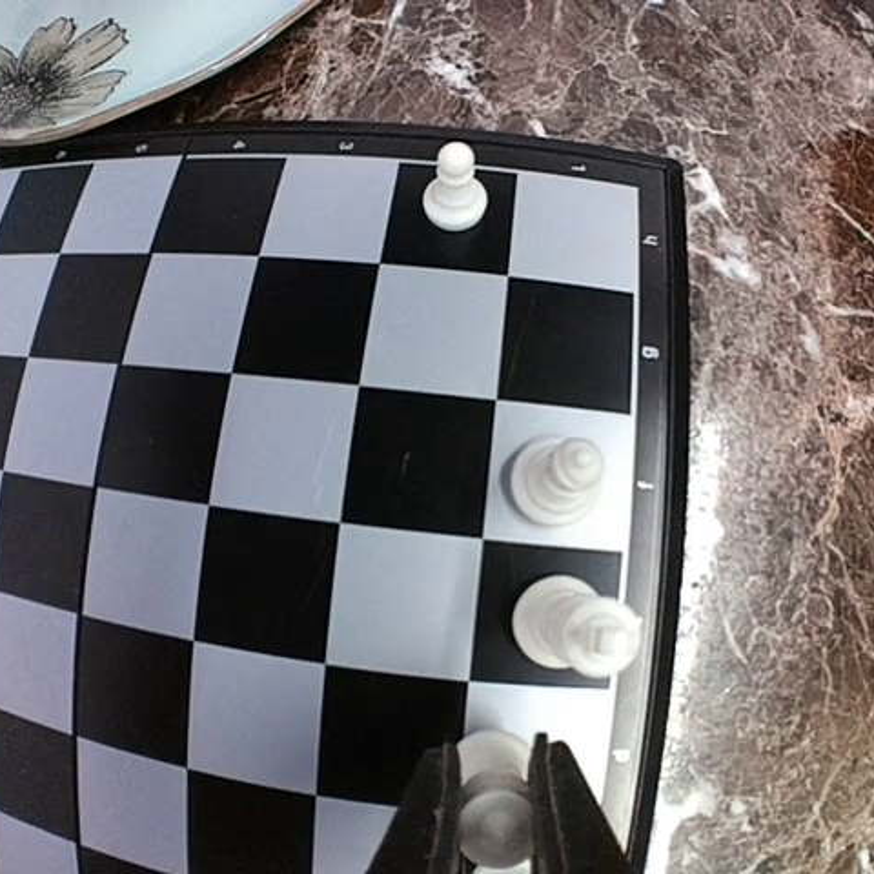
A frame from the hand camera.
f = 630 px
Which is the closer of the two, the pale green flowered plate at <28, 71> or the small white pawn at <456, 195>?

the small white pawn

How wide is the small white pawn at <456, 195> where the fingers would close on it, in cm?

1.4 centimetres

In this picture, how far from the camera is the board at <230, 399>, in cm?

13.9 centimetres

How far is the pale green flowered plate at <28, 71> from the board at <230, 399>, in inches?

7.1 inches

